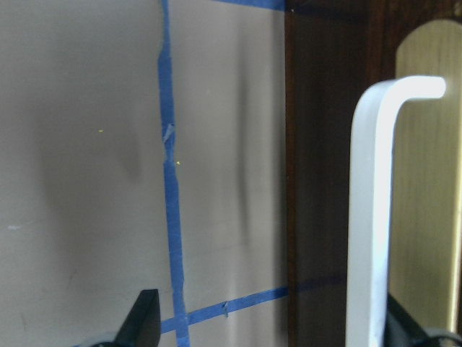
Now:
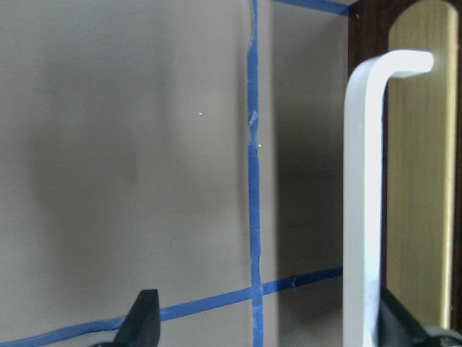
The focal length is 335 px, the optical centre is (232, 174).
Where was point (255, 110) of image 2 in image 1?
[171, 124]
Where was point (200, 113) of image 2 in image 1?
[100, 131]
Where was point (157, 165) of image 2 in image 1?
[48, 193]
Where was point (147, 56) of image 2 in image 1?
[29, 68]
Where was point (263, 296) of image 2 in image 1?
[189, 326]
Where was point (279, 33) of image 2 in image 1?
[198, 34]
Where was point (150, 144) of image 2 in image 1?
[38, 170]
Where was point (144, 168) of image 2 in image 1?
[32, 197]
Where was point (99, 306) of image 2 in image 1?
out of view
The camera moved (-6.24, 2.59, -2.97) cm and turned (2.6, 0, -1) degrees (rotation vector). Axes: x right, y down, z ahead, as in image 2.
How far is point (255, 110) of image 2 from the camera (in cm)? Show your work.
Match in image 1: (171, 124)
Lens distortion: small
Without the rotation = (171, 124) rotated by (-2.6, 0, 1) degrees = (172, 138)
Parallax in x = 172 - 255 = -83 px
Pixels from centre = 172 - 232 = -60 px
Depth = (focal length * move right - pixels from centre * move ahead) / parallax = (335 * (-6.24) - (-60) * (-2.97)) / (-83) = (-2090.4 - 178.2) / (-83) = -2268.6 / (-83) = 27.3 cm
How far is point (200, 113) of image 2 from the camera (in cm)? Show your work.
Match in image 1: (100, 131)
Lens distortion: small
Without the rotation = (100, 131) rotated by (-2.6, 0, 1) degrees = (101, 144)
Parallax in x = 101 - 200 = -99 px
Pixels from centre = 101 - 232 = -131 px
Depth = (focal length * move right - pixels from centre * move ahead) / parallax = (335 * (-6.24) - (-131) * (-2.97)) / (-99) = (-2090.4 - 389.07) / (-99) = -2479.47 / (-99) = 25.0 cm
